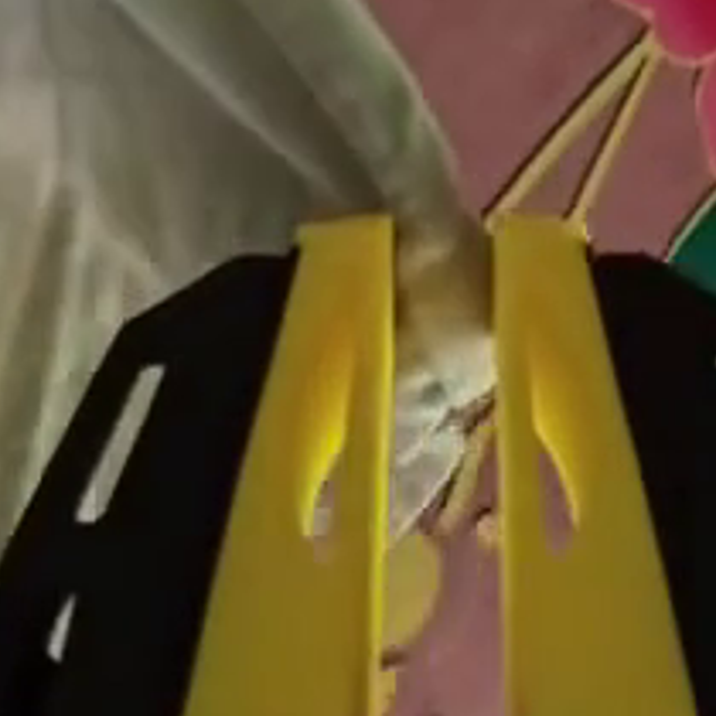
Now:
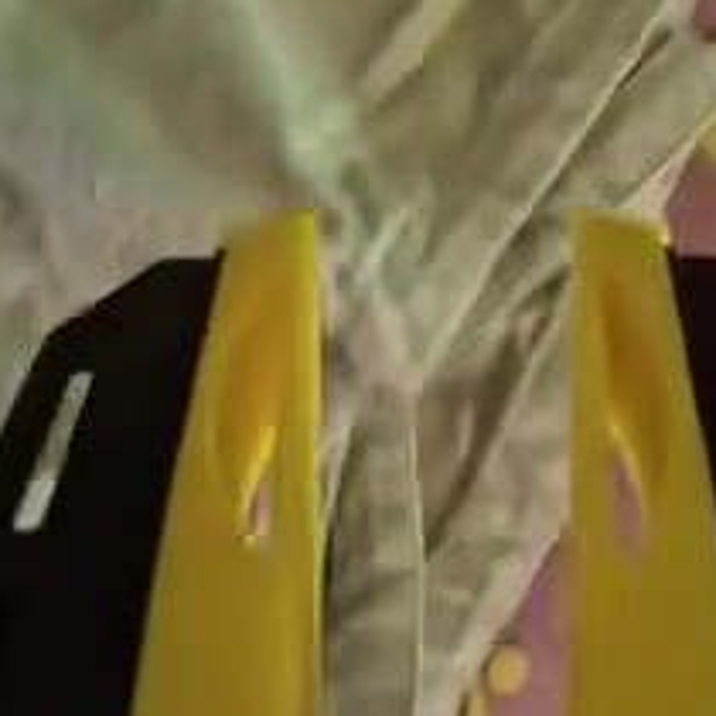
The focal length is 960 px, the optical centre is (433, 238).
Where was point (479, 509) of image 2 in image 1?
out of view
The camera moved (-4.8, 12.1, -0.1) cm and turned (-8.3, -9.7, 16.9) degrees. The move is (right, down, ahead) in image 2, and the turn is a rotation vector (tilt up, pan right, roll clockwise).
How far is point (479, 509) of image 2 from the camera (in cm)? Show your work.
Match in image 1: out of view, so can't triangulate
Depth ≈ 28.3 cm
